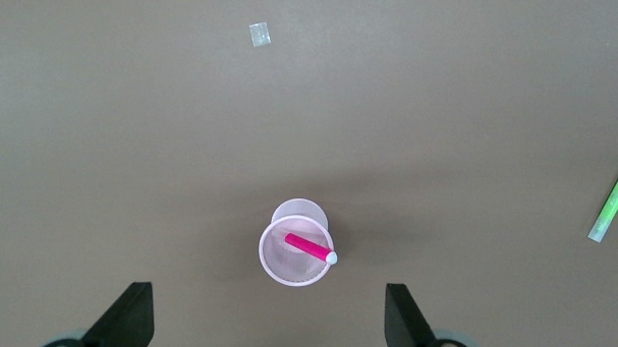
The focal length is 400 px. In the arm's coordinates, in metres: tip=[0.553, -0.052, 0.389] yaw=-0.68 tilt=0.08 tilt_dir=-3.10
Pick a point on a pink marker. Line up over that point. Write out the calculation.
Pink marker: at (327, 255)
Spot straight below the gripper: (305, 148)
Offset right in the image ~ 0.028 m
Offset up in the image ~ -0.110 m
Image right, in the arm's axes = (cos(yaw), sin(yaw)) = (cos(-0.68), sin(-0.68)) = (0.778, -0.629)
Image up, in the arm's axes = (-sin(yaw), cos(yaw)) = (0.629, 0.778)
Move = offset right * image right + offset up * image up = 0.028 * (0.778, -0.629) + (-0.110) * (0.629, 0.778) = (-0.047, -0.103) m
Target = tip + move = (0.553, -0.052) + (-0.047, -0.103) = (0.506, -0.155) m
Distance to move = sqrt((-0.047)**2 + (-0.103)**2) = 0.113 m
Lined up before moving (within 0.02 m)? 0.113 >= 0.02, so no
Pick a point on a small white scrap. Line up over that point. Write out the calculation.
Small white scrap: at (259, 30)
Spot straight below the gripper: (305, 148)
Offset right in the image ~ -0.061 m
Offset up in the image ~ 0.164 m
Image right, in the arm's axes = (cos(yaw), sin(yaw)) = (cos(-0.68), sin(-0.68)) = (0.778, -0.629)
Image up, in the arm's axes = (-sin(yaw), cos(yaw)) = (0.629, 0.778)
Move = offset right * image right + offset up * image up = -0.061 * (0.778, -0.629) + 0.164 * (0.629, 0.778) = (0.056, 0.166) m
Target = tip + move = (0.553, -0.052) + (0.056, 0.166) = (0.609, 0.114) m
Distance to move = sqrt(0.056**2 + 0.166**2) = 0.175 m
Lined up before moving (within 0.02 m)? 0.175 >= 0.02, so no
